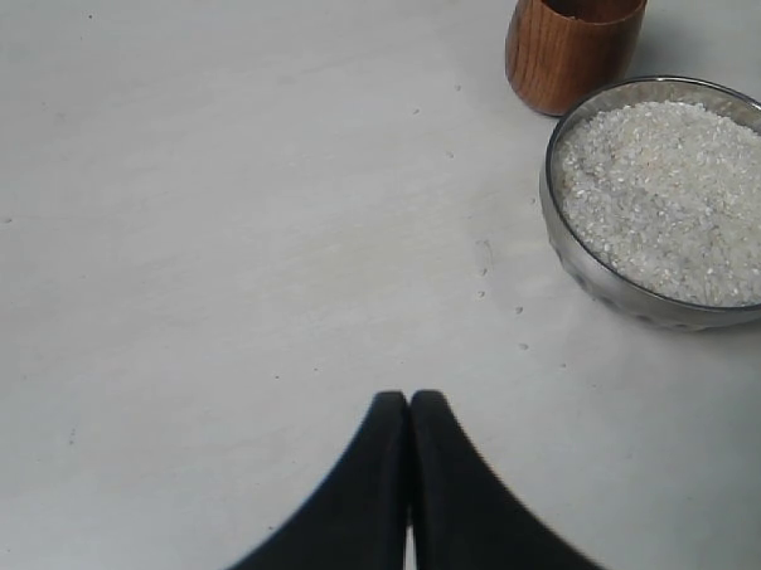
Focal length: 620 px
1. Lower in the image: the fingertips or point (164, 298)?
the fingertips
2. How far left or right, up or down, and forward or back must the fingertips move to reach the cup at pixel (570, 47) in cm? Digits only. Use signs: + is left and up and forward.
[-9.3, +6.8, +27.1]
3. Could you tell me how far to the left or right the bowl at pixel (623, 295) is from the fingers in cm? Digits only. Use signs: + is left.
-10.0
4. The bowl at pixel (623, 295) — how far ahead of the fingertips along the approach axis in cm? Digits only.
16.2
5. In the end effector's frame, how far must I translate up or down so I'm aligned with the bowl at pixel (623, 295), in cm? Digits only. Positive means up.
-3.7
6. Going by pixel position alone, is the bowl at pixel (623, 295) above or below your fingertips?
above
